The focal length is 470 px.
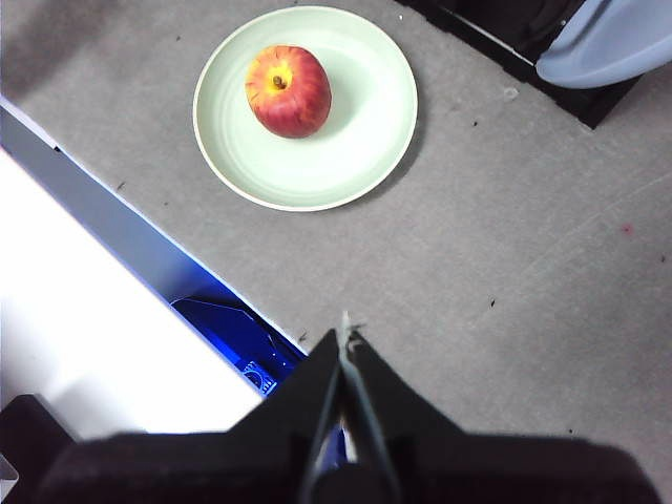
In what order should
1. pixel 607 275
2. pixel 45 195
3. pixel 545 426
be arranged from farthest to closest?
pixel 45 195, pixel 607 275, pixel 545 426

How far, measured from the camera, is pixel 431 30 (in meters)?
0.459

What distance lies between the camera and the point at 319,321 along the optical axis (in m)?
0.400

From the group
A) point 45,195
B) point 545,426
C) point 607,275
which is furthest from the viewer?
point 45,195

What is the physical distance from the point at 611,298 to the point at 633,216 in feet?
0.249

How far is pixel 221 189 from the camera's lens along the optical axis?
0.429 metres

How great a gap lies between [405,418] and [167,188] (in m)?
0.396

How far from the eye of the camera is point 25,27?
474 millimetres

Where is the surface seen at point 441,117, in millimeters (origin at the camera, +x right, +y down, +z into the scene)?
(90, -124, 438)

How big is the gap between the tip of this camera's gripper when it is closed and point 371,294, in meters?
0.271

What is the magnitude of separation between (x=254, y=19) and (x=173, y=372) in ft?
1.119

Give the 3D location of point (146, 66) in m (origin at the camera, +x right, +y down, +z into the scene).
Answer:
(-0.191, -0.178, 0.460)

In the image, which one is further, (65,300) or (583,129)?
(583,129)

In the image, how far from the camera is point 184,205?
42.6 cm

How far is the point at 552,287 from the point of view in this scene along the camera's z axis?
39.8 centimetres

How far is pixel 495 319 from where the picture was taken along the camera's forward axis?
394mm

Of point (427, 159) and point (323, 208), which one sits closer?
point (323, 208)

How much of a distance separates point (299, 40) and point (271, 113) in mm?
116

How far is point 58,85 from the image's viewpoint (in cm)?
45.8

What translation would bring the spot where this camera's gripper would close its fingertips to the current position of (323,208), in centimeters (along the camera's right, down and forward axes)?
(-1.7, -6.2, 26.9)

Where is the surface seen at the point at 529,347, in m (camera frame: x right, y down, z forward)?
(0.151, 0.079, 0.388)

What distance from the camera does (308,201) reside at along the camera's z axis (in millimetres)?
413

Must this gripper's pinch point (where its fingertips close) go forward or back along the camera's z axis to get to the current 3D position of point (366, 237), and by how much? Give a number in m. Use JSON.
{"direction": "forward", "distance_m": 0.281}

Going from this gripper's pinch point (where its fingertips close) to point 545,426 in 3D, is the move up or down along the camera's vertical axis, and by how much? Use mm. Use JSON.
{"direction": "down", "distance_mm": 113}

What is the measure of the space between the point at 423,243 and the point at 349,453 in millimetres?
303

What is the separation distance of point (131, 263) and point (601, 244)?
1.366 feet
